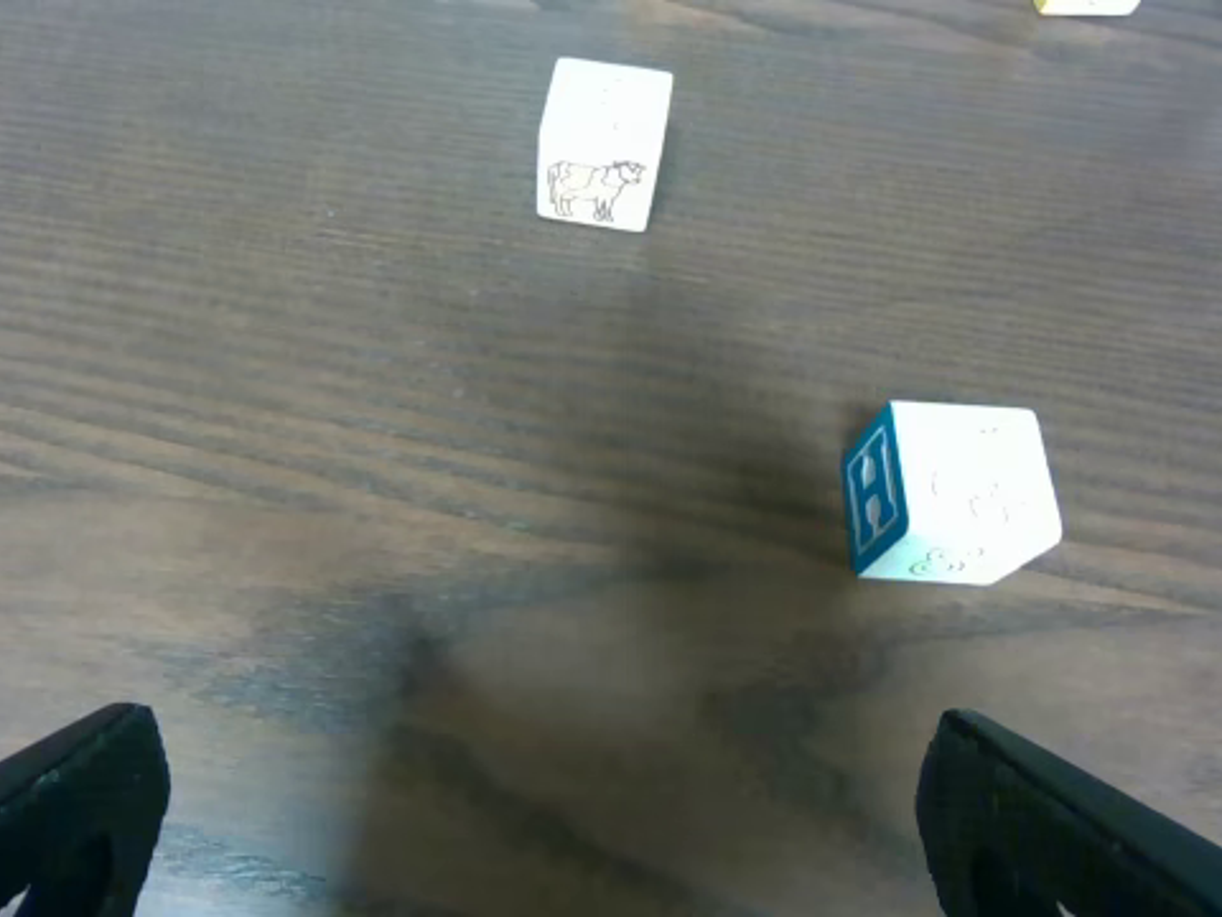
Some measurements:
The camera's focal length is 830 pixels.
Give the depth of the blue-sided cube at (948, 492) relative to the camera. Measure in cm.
Maybe 16.4 centimetres.
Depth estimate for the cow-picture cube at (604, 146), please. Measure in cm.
20.4 centimetres.
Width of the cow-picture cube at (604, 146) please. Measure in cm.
Looks like 3.0 centimetres.
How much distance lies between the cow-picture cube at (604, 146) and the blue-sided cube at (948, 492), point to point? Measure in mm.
About 113 millimetres.
